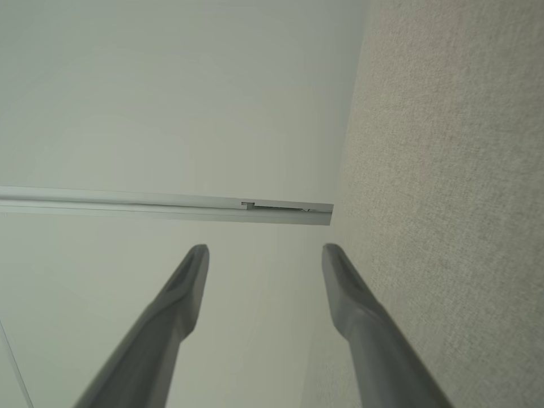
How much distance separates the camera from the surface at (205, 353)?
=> approximately 88 cm
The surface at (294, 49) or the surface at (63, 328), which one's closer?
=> the surface at (294, 49)
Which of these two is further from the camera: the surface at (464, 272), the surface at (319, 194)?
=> the surface at (319, 194)
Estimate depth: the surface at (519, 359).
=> approximately 12 cm
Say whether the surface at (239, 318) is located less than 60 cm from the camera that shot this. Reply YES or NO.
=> NO
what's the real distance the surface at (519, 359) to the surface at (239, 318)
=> approximately 81 cm
